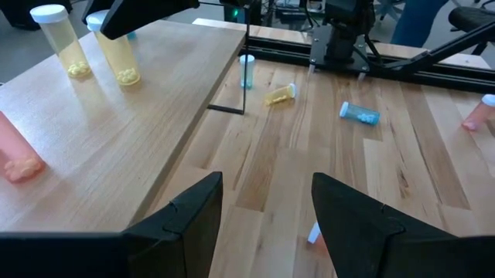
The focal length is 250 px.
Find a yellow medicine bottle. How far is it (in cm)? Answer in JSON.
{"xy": [117, 50], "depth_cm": 22.6}
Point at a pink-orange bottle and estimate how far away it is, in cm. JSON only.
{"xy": [21, 162], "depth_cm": 16.4}
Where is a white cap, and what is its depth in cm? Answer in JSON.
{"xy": [47, 14], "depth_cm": 21.2}
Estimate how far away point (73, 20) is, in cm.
262.0
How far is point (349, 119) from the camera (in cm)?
44.2
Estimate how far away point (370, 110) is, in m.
0.433
